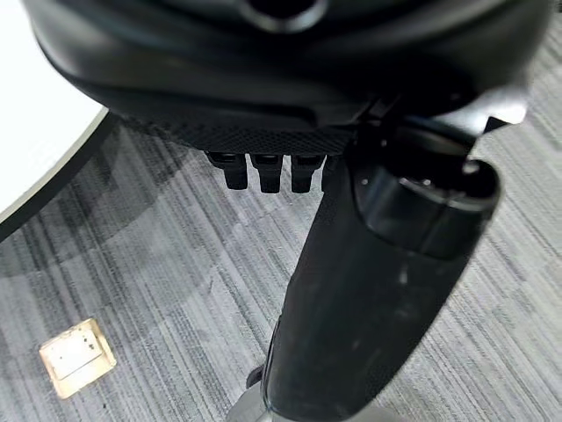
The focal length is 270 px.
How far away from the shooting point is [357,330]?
0.063m

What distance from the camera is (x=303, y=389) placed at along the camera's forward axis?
83 mm

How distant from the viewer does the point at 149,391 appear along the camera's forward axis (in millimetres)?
543

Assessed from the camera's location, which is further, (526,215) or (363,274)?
(526,215)

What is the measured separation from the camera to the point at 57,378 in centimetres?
53.3

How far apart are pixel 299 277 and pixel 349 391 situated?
0.110 ft

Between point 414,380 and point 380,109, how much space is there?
69.3 centimetres

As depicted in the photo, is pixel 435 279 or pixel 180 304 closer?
pixel 435 279

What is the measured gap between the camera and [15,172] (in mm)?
275

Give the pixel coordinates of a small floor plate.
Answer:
(78, 356)

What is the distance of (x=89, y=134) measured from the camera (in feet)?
0.943

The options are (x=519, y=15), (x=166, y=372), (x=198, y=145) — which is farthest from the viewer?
(x=166, y=372)

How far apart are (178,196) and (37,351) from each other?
1.407 feet

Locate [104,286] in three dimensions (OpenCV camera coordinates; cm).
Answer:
(-41.9, 14.2, 59.4)

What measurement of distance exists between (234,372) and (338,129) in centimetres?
62.3

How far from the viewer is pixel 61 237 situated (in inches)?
24.20

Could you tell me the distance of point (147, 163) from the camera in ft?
2.258

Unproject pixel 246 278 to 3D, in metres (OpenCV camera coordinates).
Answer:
(-0.110, 0.132, 0.627)
